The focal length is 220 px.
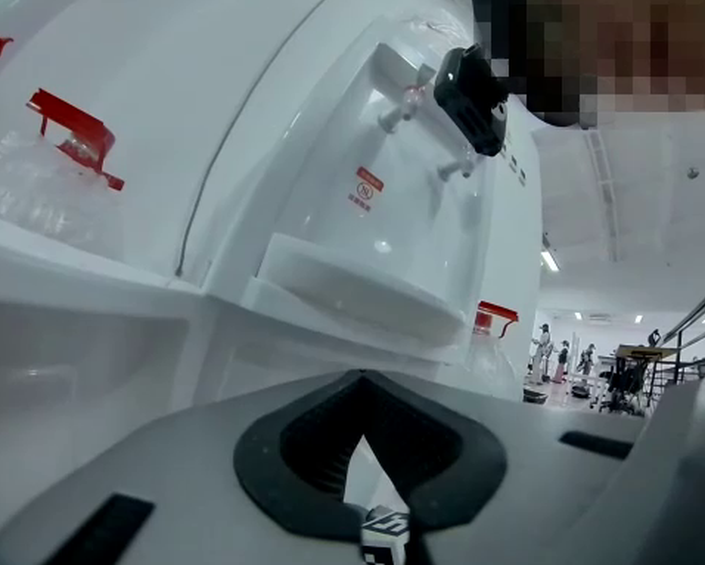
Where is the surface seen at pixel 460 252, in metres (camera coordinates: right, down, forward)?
(0.150, -0.040, 0.287)

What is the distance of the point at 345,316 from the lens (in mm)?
174

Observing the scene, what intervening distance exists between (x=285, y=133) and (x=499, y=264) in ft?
3.095

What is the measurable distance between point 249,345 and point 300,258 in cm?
9.7

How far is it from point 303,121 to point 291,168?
4.6 centimetres

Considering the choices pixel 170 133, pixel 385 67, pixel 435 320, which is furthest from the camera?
pixel 170 133

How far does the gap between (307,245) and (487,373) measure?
1.507 ft

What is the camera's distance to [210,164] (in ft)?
1.074

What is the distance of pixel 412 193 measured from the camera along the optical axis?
0.253 metres

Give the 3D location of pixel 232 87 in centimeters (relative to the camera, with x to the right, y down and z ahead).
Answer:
(-24.9, -38.9, 32.4)

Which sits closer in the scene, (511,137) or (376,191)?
(376,191)

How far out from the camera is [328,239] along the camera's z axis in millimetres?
204

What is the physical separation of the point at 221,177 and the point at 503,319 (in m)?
0.677

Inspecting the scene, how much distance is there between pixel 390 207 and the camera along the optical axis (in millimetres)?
237

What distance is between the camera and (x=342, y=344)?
22.6 centimetres

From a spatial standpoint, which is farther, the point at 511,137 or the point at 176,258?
the point at 511,137

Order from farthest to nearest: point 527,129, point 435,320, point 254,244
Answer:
point 527,129, point 435,320, point 254,244

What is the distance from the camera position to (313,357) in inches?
8.41

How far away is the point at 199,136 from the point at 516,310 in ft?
4.262

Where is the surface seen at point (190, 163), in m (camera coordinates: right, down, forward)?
(-0.286, -0.204, 0.310)

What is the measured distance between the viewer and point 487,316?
1.564 ft

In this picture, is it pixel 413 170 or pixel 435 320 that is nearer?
pixel 435 320

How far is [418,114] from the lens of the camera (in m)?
0.259
